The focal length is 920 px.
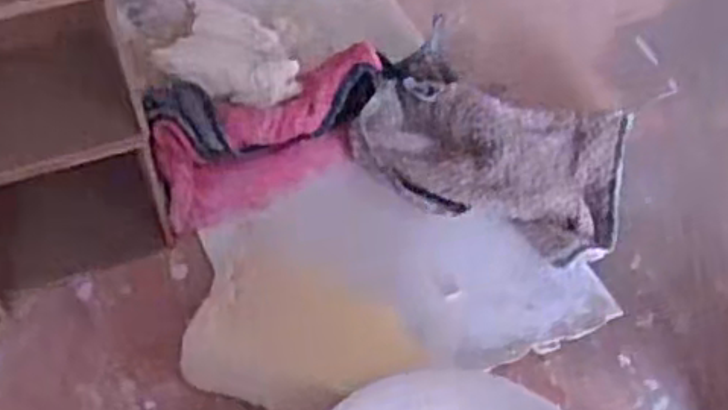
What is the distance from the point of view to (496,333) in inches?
23.62

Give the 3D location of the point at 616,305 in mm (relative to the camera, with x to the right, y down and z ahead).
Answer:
(170, 68, 609)

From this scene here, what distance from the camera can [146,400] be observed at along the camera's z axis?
0.57 meters

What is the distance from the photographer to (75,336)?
602 millimetres

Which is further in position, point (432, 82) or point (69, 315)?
point (432, 82)

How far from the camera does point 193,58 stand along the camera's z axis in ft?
2.19

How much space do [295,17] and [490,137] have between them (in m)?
0.21

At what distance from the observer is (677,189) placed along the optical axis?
2.215 feet

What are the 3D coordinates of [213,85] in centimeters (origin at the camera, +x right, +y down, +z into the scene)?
(-10.5, -8.4, 66.9)

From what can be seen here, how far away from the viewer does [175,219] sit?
63.8cm

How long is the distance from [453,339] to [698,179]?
0.24m

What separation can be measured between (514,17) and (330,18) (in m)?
0.16

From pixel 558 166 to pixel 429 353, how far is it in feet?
0.60

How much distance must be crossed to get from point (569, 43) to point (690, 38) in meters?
0.11

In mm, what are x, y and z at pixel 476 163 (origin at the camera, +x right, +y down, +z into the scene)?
(80, -29, 648)

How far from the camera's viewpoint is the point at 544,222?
24.91 inches

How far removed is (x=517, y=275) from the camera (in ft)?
2.04

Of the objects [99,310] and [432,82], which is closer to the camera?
[99,310]

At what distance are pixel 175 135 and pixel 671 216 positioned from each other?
0.36 m

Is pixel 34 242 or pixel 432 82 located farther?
pixel 432 82

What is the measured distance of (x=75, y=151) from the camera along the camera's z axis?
21.71 inches
